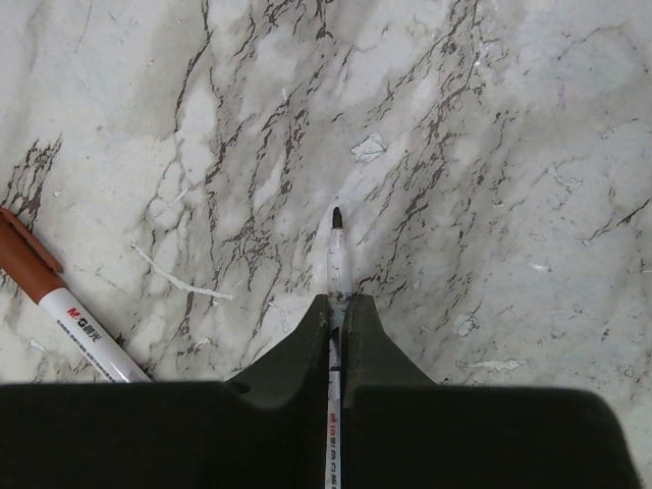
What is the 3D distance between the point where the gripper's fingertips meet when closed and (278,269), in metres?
0.027

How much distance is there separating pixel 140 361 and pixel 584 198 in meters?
0.168

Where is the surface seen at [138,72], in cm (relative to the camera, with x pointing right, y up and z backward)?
(-6.8, 6.2, -16.6)

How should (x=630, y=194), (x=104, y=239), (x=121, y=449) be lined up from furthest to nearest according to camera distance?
(x=104, y=239) → (x=630, y=194) → (x=121, y=449)

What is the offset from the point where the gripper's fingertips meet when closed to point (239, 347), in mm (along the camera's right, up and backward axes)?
(-37, -17, -14)

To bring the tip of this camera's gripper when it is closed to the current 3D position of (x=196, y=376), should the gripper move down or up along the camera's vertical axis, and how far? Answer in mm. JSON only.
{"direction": "down", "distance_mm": 28}

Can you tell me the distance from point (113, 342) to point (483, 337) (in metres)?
0.133

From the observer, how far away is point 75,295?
6.87 inches

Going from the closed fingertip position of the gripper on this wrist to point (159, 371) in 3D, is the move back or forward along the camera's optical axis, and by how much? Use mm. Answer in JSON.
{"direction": "forward", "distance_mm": 20}

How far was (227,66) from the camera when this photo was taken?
0.160 metres

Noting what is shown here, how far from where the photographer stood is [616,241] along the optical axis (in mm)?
137

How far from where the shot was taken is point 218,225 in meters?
0.163

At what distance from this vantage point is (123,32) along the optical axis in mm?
167

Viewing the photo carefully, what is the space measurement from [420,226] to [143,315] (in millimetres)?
107

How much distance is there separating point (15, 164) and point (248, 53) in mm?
99

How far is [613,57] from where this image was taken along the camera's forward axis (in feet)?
0.442

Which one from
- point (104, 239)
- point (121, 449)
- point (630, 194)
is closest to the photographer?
point (121, 449)

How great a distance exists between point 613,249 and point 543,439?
13.3 centimetres

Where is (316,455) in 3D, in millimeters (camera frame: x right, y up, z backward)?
(-1, -34, -71)

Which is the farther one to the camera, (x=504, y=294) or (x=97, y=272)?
(x=97, y=272)

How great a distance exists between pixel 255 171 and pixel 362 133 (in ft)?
0.131

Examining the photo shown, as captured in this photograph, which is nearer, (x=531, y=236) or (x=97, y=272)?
(x=531, y=236)

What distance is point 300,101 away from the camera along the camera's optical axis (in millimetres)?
155

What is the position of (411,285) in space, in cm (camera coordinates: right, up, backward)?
(2.9, -1.4, -15.0)

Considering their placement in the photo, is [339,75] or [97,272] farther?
[97,272]

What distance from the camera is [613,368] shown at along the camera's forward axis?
13.8cm

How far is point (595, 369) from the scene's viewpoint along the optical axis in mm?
139
